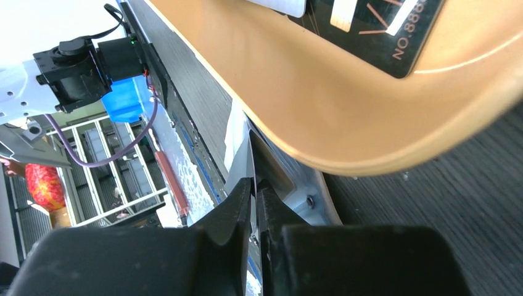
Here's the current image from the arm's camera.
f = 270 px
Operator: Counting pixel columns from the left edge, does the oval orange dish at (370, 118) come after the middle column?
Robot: yes
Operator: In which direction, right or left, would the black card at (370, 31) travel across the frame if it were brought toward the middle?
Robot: left
